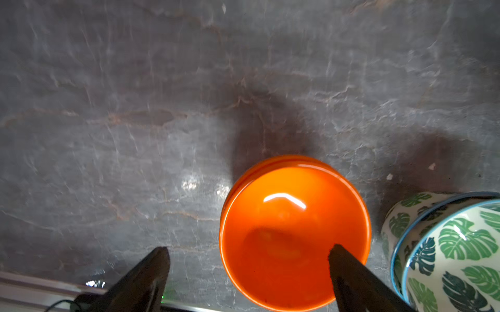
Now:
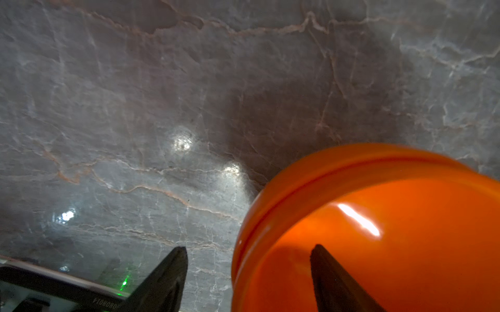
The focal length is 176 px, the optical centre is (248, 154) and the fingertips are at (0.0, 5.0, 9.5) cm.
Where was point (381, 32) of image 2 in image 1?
[279, 95]
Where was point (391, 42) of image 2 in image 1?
[287, 98]
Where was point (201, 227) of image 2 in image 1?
[209, 233]
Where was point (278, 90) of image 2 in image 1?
[234, 137]
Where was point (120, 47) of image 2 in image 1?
[146, 136]
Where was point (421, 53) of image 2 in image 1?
[305, 100]
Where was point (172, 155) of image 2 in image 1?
[182, 187]
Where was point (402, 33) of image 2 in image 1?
[291, 93]
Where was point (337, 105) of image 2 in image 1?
[270, 136]
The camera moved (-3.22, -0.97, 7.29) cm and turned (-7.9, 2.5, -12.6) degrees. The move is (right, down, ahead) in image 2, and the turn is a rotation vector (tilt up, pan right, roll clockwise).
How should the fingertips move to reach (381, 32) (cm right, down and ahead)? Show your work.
Same point in image 1: (279, 95)
Lens distortion: small
Corrected for the turn = (279, 95) rotated by (7.9, -2.5, 12.6) degrees = (288, 75)
Parallax in x = 288 - 381 = -93 px
Pixels from centre = 288 - 248 = 40 px
Depth = (focal length * move right - pixels from centre * move ahead) / parallax = (176 * (-3.22) - 40 * 7.29) / (-93) = (-566.72 - 291.6) / (-93) = -858.32 / (-93) = 9.2 cm
Right of the camera ~ 7.0 cm
Down from the camera ~ -6.1 cm
Offset = (right, down, depth) - fingertips = (7.0, -6.1, 9.2) - (0.0, 5.0, 9.5) = (7.0, -11.1, -0.3) cm
Is that point where the fingertips would close? no
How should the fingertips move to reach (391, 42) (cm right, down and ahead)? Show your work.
Same point in image 1: (287, 98)
Lens distortion: small
Corrected for the turn = (287, 98) rotated by (7.9, -2.5, 12.6) degrees = (295, 81)
Parallax in x = 295 - 391 = -96 px
Pixels from centre = 295 - 248 = 47 px
Depth = (focal length * move right - pixels from centre * move ahead) / parallax = (176 * (-3.22) - 47 * 7.29) / (-96) = (-566.72 - 342.63) / (-96) = -909.35 / (-96) = 9.5 cm
Right of the camera ~ 7.7 cm
Down from the camera ~ -5.7 cm
Offset = (right, down, depth) - fingertips = (7.7, -5.7, 9.5) - (0.0, 5.0, 9.5) = (7.7, -10.7, 0.0) cm
Is that point where the fingertips would close? no
